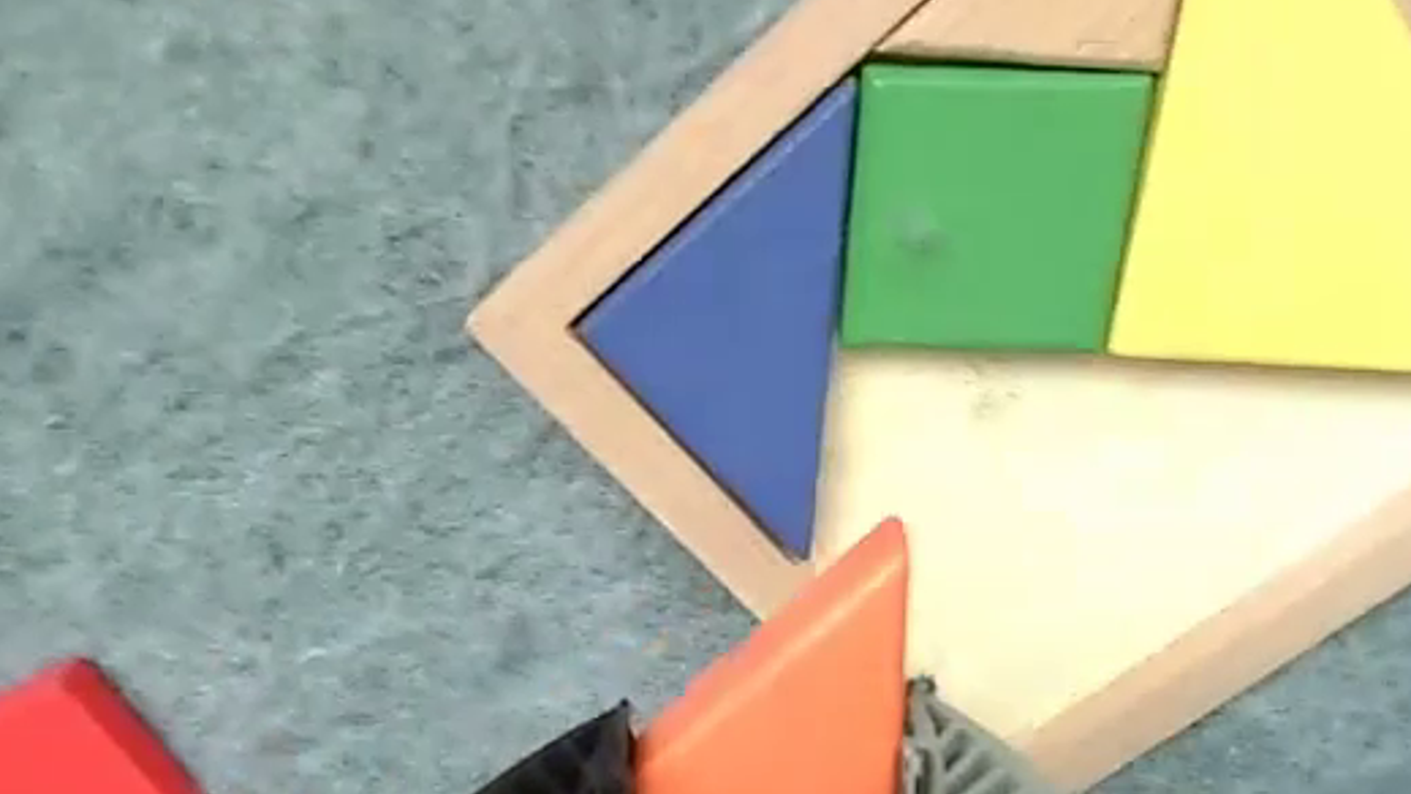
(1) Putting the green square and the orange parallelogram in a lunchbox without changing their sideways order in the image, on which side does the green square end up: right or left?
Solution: right
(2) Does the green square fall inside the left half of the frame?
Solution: no
